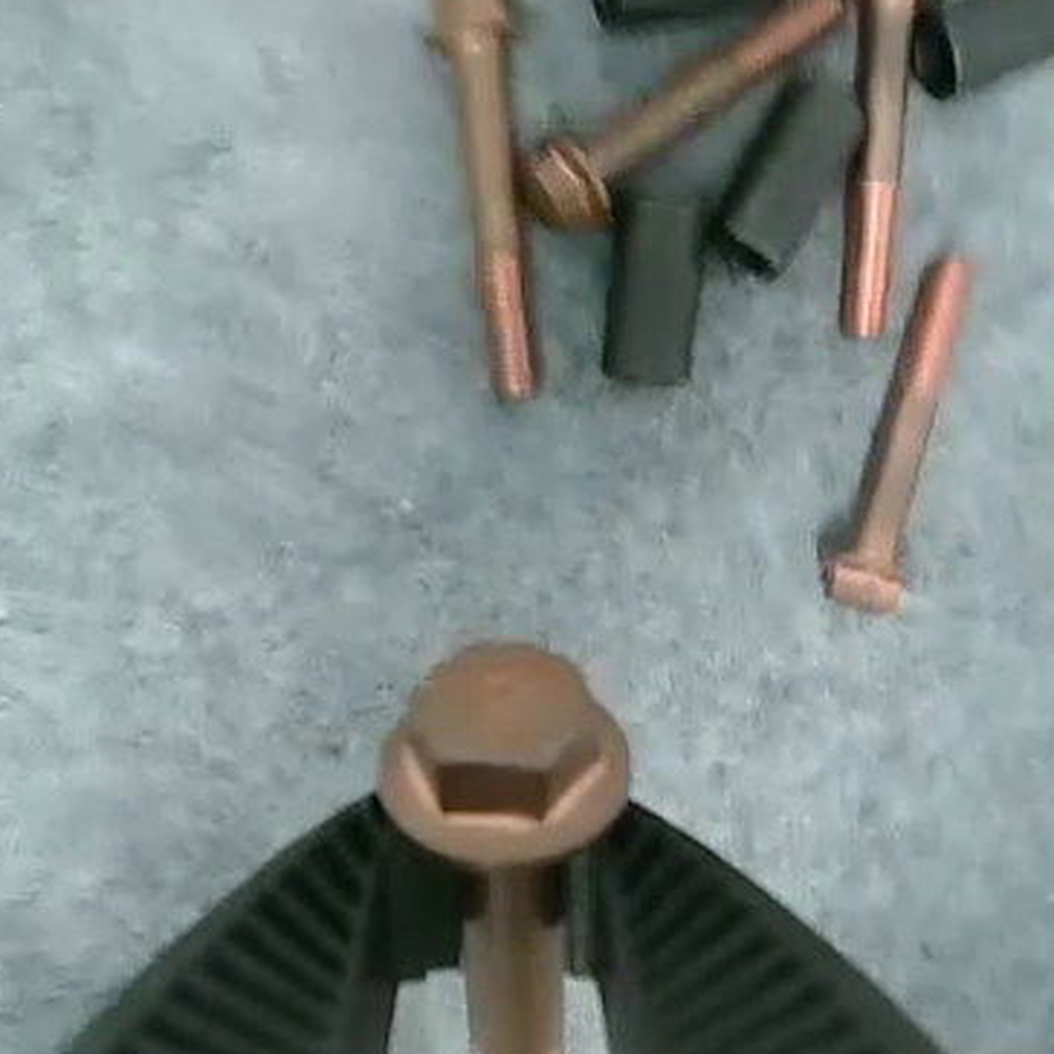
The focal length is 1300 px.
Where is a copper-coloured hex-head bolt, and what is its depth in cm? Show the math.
Position in the image: (571, 169)
Endpoints: (530, 208), (820, 39)
Span in pixels = sqrt((820 - 530)**2 + (208 - 39)**2) = 336 px
Physical span ~ 6.9 cm
Depth = focal length * physical span / span in pixels = 1300 * 6.9 / 336 = 26.7 cm
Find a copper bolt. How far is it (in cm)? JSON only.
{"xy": [470, 1], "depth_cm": 23.8}
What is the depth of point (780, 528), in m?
0.279
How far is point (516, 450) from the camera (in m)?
0.265
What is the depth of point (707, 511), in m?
0.275
